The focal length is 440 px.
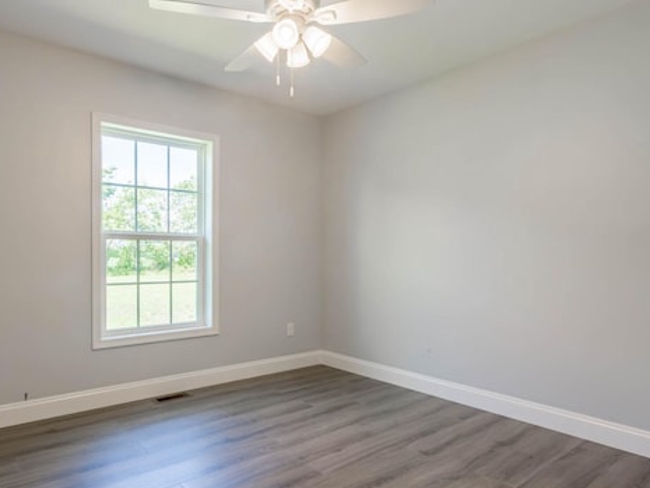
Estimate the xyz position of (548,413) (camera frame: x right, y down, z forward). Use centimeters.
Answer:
(143, 109, 301)

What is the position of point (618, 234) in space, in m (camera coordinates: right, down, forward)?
(1.72, -0.06, 2.75)

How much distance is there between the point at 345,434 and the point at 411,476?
1.92 feet

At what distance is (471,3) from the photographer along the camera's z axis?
2581 mm

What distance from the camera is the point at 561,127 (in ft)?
9.74

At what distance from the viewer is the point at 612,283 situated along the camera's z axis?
9.10 feet

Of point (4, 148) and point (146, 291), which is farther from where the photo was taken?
point (146, 291)

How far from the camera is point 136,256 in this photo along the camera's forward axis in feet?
11.1

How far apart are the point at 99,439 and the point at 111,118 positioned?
218 centimetres

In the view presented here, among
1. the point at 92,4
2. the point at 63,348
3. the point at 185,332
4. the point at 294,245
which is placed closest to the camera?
the point at 92,4

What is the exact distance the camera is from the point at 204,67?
3.34 meters

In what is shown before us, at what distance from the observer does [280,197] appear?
168 inches

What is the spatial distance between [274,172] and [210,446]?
2.50 m

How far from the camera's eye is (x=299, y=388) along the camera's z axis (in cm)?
372

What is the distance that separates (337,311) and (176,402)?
179 cm

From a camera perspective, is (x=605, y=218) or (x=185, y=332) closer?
(x=605, y=218)

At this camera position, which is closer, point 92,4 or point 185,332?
point 92,4

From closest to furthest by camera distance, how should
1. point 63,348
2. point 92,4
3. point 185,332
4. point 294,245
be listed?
point 92,4
point 63,348
point 185,332
point 294,245

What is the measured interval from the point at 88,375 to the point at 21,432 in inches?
20.7

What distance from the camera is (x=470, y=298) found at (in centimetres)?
343

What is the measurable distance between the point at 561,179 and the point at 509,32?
1.01 m

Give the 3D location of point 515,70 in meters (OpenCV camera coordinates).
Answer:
(1.32, -1.22, 3.18)

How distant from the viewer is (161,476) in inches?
86.8
